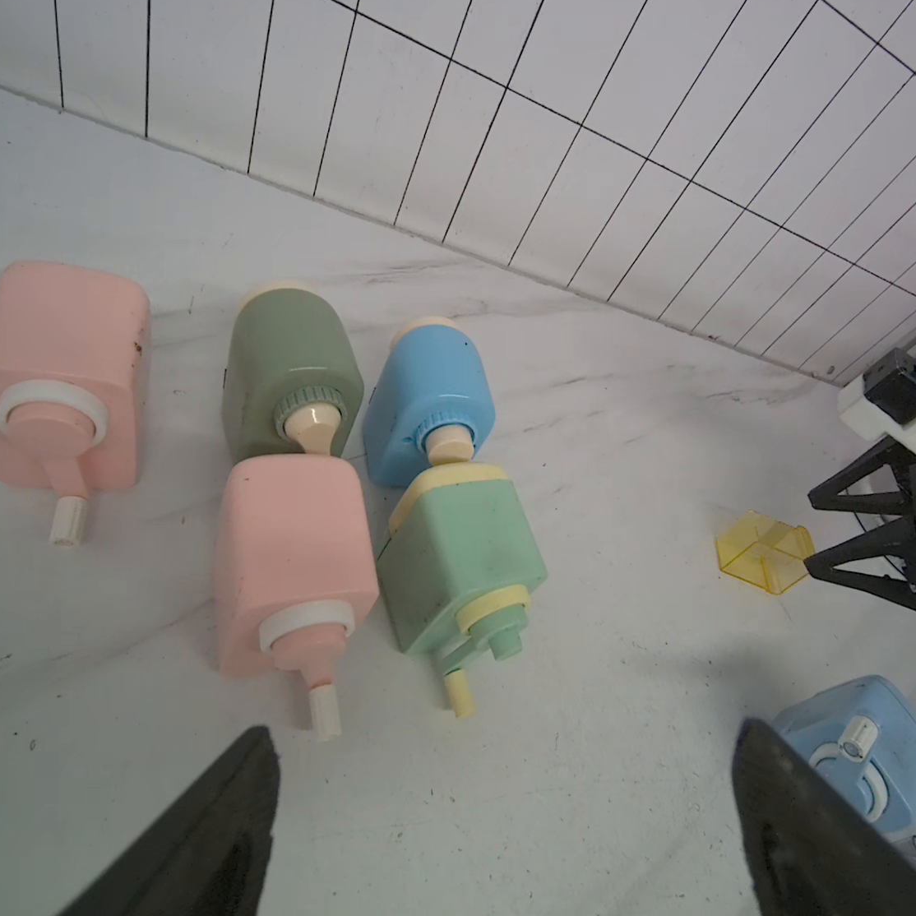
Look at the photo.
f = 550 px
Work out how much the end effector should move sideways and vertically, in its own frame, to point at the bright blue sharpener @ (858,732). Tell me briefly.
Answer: Go 7.0 in to the right and 5.9 in down.
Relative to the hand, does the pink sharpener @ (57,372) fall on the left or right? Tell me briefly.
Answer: The pink sharpener @ (57,372) is positioned to the gripper's left.
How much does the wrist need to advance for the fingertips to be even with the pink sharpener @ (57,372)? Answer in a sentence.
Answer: Looking down the gripper's axis, the fingertips are behind the pink sharpener @ (57,372) by 5.3 in.
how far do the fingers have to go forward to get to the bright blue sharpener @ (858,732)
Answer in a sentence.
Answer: Along the gripper's pointing direction, the bright blue sharpener @ (858,732) lies ahead of the fingertips by 4.4 in.
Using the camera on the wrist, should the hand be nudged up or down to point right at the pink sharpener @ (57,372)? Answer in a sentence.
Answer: Judging by the wrist camera, the tool tip reaches alignment with the pink sharpener @ (57,372) by moving up.
